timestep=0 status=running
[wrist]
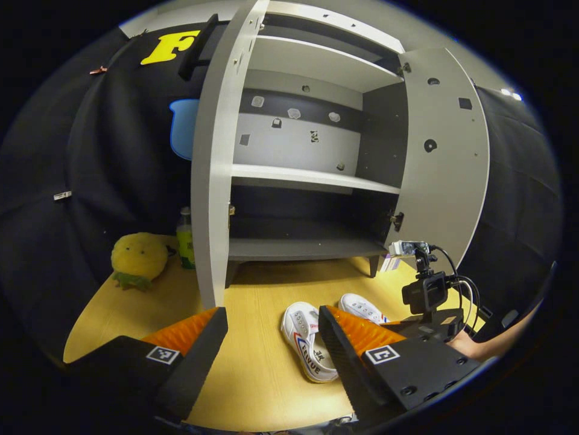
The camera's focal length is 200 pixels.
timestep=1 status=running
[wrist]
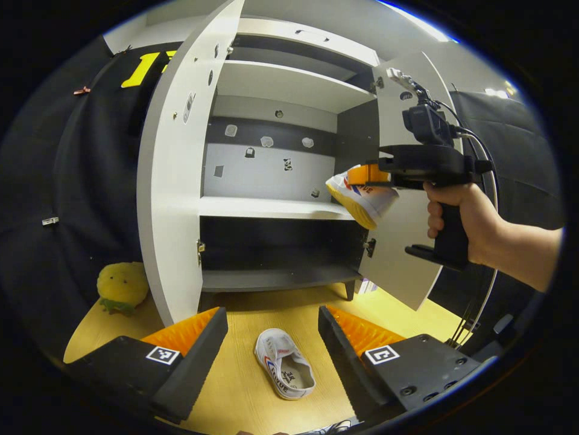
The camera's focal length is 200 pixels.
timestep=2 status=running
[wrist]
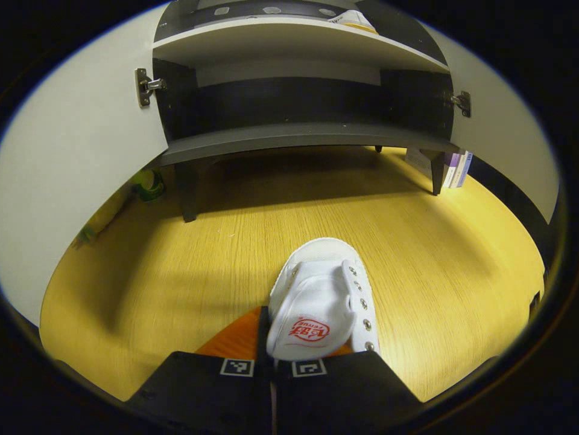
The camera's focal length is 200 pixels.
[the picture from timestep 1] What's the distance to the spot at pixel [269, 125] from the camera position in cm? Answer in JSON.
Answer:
{"answer_cm": 61.1}
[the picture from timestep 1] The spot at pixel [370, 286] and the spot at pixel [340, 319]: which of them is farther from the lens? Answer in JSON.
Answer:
{"answer": "spot at pixel [370, 286]"}
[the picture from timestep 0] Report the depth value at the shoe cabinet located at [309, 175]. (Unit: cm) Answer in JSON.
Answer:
{"answer_cm": 41.2}
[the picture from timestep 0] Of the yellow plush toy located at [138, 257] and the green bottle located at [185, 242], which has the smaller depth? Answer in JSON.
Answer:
{"answer": "yellow plush toy"}
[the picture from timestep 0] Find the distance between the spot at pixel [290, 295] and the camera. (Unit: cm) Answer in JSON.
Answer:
{"answer_cm": 45.7}
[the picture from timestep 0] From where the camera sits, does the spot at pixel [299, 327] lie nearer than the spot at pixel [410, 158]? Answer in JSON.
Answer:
{"answer": true}
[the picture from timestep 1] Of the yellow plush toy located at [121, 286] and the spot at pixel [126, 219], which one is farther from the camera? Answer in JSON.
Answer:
{"answer": "spot at pixel [126, 219]"}
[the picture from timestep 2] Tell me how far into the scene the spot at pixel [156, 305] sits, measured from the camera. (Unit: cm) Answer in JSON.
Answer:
{"answer_cm": 15.4}
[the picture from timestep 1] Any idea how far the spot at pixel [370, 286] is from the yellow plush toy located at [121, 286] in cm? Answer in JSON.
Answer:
{"answer_cm": 78.7}
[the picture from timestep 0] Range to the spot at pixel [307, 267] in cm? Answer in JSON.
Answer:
{"answer_cm": 59.2}
